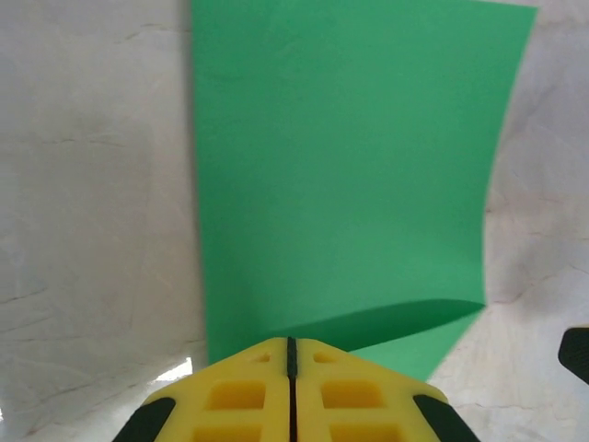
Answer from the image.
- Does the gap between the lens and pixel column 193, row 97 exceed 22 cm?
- Nope.
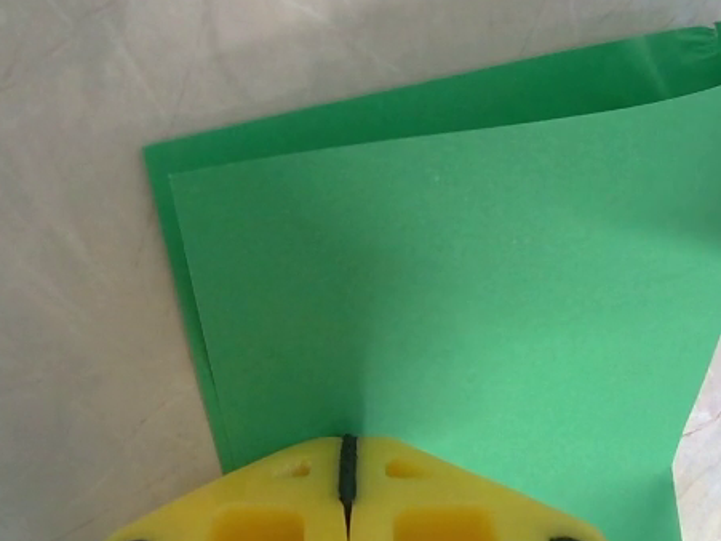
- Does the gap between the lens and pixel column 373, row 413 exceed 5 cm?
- Yep.
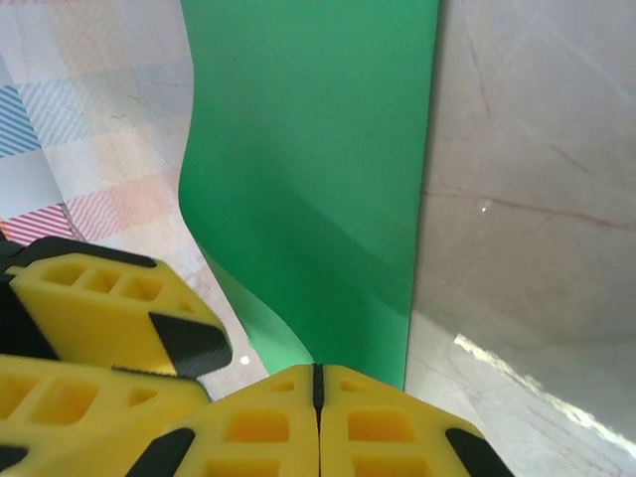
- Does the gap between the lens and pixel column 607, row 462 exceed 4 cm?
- Yep.
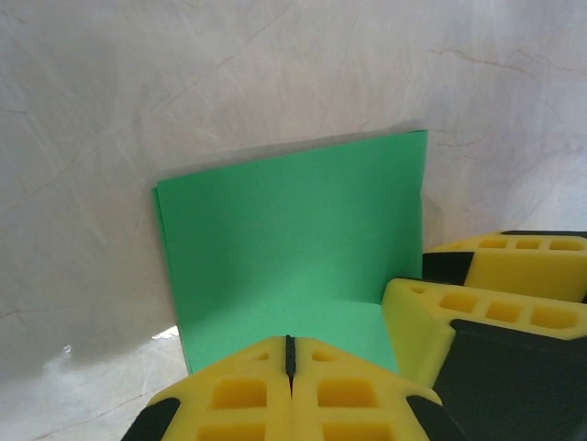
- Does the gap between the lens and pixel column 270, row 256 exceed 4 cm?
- Yep.
